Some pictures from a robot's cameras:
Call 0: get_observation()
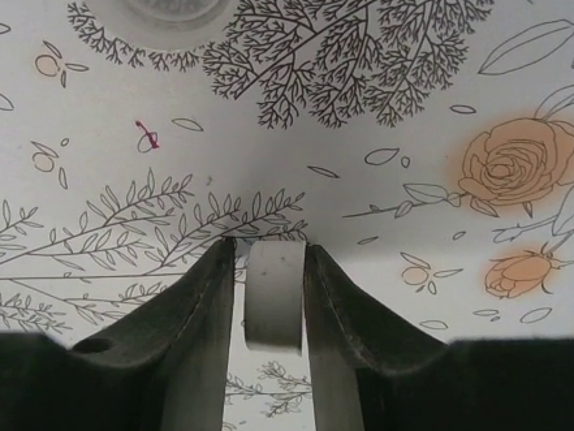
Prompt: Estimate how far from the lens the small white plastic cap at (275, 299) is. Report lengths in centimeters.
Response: The depth is 13.6 centimetres.

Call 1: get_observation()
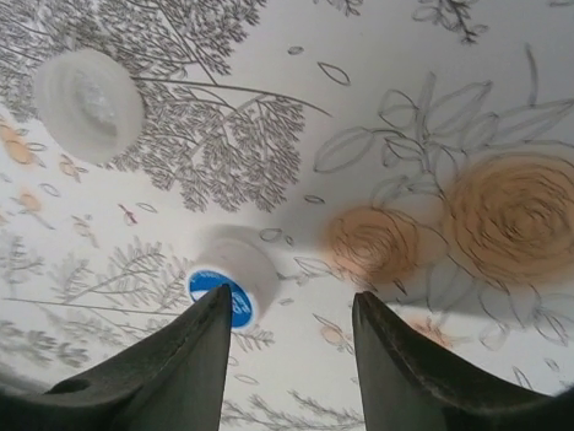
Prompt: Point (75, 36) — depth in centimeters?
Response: Somewhere near 14.7 centimetres.

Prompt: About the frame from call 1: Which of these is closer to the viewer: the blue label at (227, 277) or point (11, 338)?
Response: That's the blue label at (227, 277).

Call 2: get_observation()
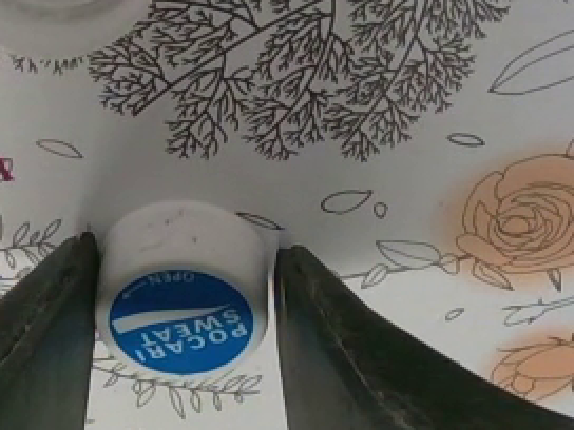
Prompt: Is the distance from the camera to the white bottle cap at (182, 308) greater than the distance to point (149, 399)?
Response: no

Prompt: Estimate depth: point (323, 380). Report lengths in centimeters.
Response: That's 9.6 centimetres.

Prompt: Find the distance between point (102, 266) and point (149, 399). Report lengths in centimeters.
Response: They're about 4.3 centimetres apart.

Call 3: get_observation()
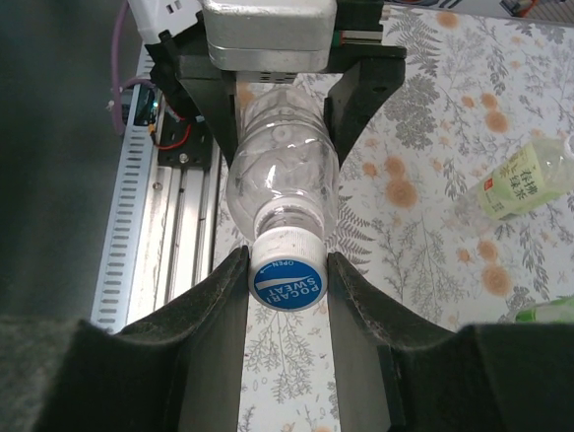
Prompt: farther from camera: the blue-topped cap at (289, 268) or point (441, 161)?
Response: I'd go with point (441, 161).

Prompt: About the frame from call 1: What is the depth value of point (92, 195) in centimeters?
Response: 18.3 centimetres.

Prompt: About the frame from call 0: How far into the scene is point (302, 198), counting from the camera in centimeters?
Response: About 13.9 centimetres.

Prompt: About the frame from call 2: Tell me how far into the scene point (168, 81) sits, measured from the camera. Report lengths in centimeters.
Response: Maybe 12.8 centimetres.

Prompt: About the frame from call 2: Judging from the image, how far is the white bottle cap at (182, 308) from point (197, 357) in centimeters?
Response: Looks like 1.1 centimetres.

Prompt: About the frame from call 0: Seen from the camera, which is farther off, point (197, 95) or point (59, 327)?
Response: Farther: point (59, 327)

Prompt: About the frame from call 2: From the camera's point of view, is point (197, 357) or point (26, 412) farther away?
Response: It would be point (197, 357).

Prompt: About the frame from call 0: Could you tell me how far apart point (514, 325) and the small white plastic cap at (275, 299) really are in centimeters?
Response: Looks like 8.3 centimetres.

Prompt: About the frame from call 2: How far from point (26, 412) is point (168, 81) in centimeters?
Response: Looks like 6.0 centimetres.

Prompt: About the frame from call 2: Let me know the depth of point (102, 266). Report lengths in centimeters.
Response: Around 14.1 centimetres.

